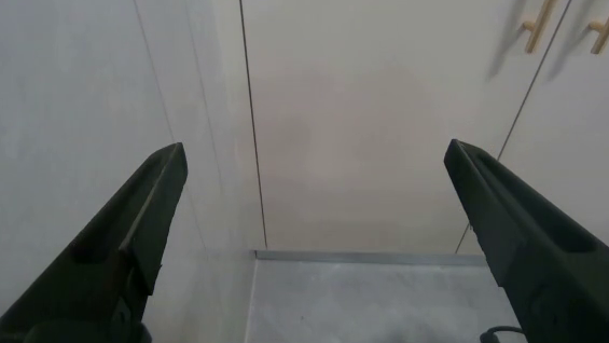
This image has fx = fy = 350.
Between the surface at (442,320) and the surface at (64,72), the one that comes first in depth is the surface at (64,72).
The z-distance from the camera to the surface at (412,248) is 30.0 inches.
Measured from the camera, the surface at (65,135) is 6.8 inches away.
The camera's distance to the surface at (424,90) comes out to 19.9 inches.
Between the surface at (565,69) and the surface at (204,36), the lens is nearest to the surface at (204,36).
